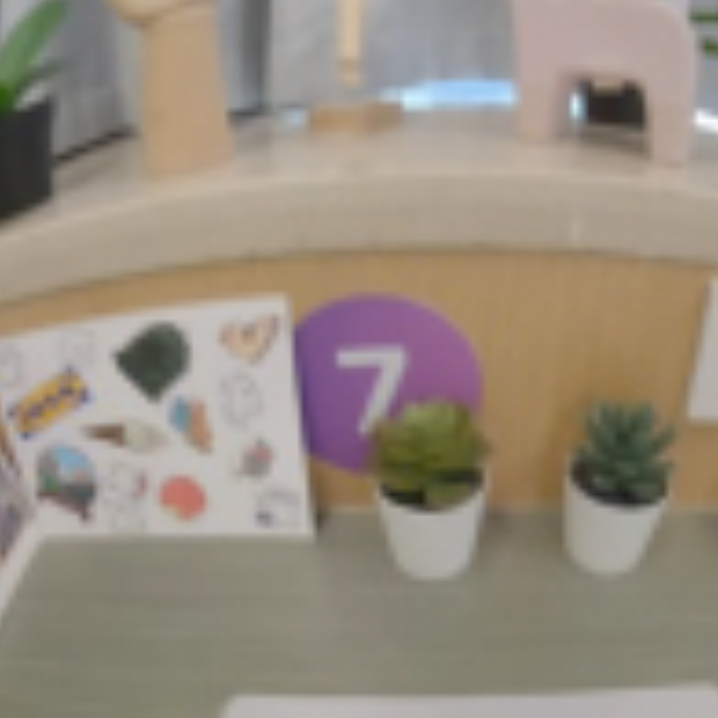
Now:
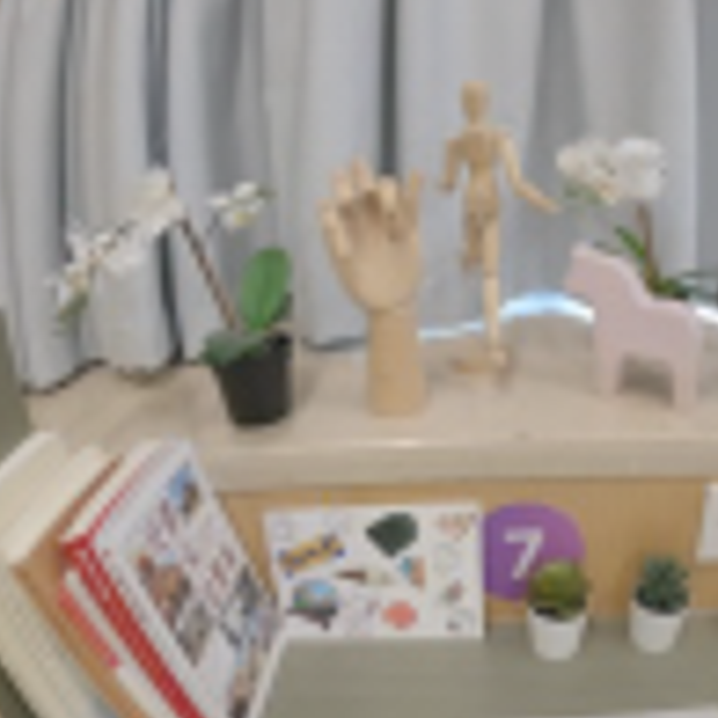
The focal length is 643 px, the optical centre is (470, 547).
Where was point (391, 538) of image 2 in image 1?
[152, 368]
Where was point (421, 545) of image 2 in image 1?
[197, 378]
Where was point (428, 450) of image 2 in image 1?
[194, 208]
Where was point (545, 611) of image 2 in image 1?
[401, 494]
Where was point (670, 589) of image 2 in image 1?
[635, 464]
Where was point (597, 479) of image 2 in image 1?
[503, 253]
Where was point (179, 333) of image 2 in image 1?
out of view
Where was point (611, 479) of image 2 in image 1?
[531, 255]
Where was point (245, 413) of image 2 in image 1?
out of view
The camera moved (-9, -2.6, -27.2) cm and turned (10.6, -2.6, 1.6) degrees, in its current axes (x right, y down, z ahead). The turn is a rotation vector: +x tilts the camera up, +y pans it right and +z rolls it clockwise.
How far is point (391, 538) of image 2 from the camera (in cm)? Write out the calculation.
In image 1: (152, 368)
Lens distortion: too large to triangulate
Estimated depth ~ 61.4 cm
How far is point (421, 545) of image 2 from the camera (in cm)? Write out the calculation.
In image 1: (197, 378)
Lens distortion: too large to triangulate
Estimated depth ~ 61.7 cm
